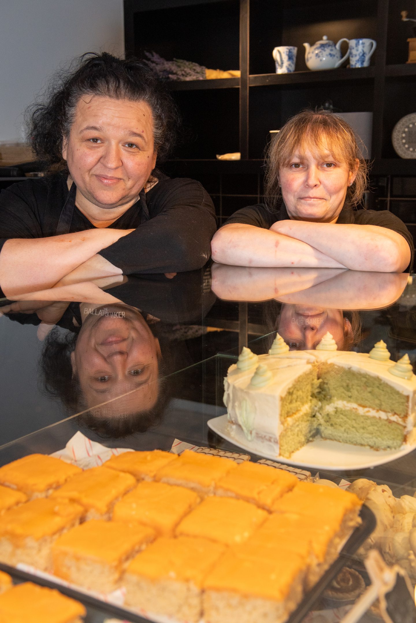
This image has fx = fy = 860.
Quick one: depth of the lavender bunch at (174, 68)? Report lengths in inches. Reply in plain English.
The lavender bunch at (174, 68) appears at a camera distance of 114.2 inches.
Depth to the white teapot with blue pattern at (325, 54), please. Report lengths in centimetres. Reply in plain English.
The white teapot with blue pattern at (325, 54) lies at roughly 258.1 centimetres from the camera.
